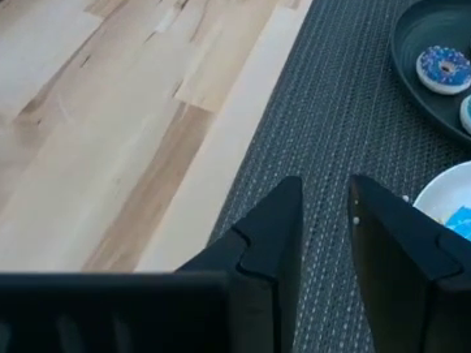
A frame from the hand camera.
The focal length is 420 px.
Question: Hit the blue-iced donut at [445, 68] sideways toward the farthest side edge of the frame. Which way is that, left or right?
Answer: left

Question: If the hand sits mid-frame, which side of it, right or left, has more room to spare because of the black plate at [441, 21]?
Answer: left

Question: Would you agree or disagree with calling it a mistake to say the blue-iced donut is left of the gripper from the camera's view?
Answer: agree

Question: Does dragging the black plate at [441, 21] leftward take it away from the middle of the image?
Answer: no

